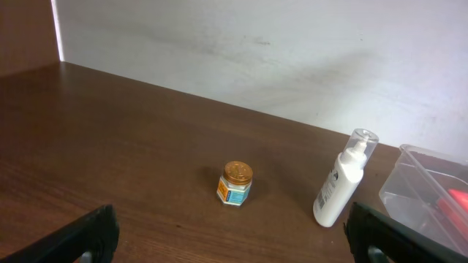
Input: To put the white bottle where the small gold-lidded jar is, should it go right or left in the photo?
Output: left
Input: Keeping the gripper fixed, which way in the image must the container at (x=423, y=193) be moved to line up with it: left or right?
Output: left
